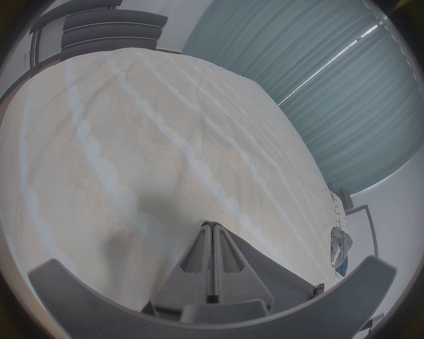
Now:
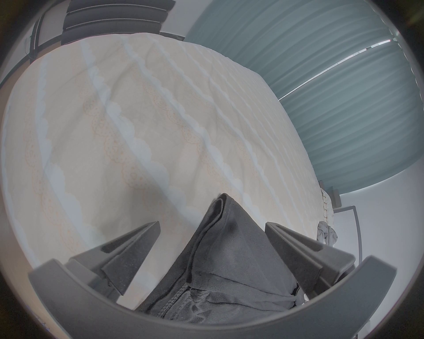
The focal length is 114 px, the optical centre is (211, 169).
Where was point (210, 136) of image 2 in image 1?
[194, 149]
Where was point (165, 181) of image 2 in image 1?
[133, 208]
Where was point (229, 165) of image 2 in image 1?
[220, 182]
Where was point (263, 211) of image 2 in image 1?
[267, 233]
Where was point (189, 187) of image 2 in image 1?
[164, 215]
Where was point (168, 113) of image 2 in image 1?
[142, 127]
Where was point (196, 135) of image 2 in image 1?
[176, 150]
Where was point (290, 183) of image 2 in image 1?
[298, 192]
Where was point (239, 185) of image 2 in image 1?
[234, 206]
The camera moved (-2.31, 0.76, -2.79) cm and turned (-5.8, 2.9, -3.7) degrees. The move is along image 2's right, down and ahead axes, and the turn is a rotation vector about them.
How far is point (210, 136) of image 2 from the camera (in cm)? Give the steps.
Same point in image 1: (194, 149)
Lens distortion: small
With the camera's turn undone = (194, 149) rotated by (5.8, -2.9, 3.7) degrees = (189, 135)
Shift in x = 189 − 210 = -21 px
Pixels from centre = 189 − 211 = -22 px
Depth = (focal length × move right − pixels from centre × move ahead) / shift = (114 × (-2.31) − (-22) × (-2.79)) / (-21) = (-263.34 − 61.38) / (-21) = -324.72 / (-21) = 15.5 cm
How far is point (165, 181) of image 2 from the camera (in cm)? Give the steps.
Same point in image 1: (133, 208)
Lens distortion: too large to triangulate
Estimated depth ≈ 10.4 cm
